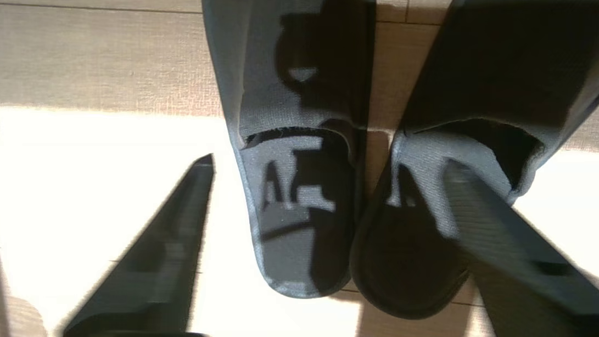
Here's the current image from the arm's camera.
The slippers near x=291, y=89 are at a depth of 21.9 cm.
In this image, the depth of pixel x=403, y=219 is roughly 22.6 cm.
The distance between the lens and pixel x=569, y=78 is 19.5 cm.
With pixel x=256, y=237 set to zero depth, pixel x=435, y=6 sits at -3.5 cm.
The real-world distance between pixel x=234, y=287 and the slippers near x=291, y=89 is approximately 15.9 cm.
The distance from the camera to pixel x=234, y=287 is 27.3 cm.
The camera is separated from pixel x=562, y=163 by 22.6 cm.
